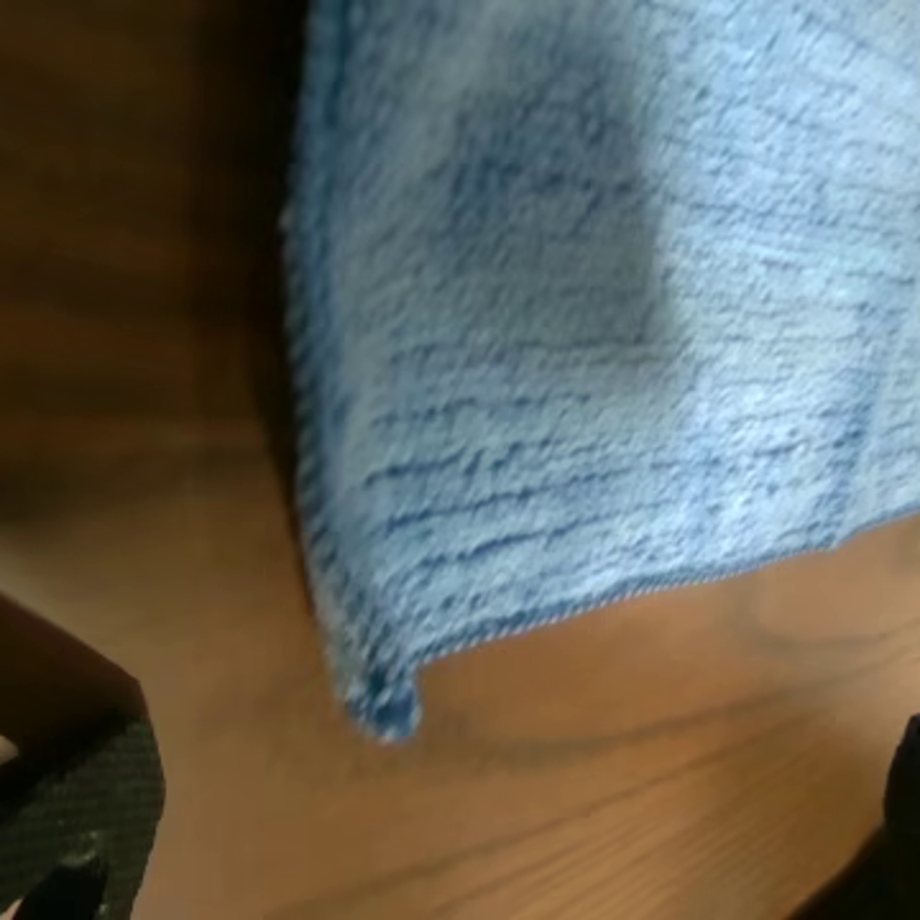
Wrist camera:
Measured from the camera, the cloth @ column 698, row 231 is 13.2 cm away.
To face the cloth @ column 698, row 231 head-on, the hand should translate 3.0 cm to the right and 4.7 cm up.
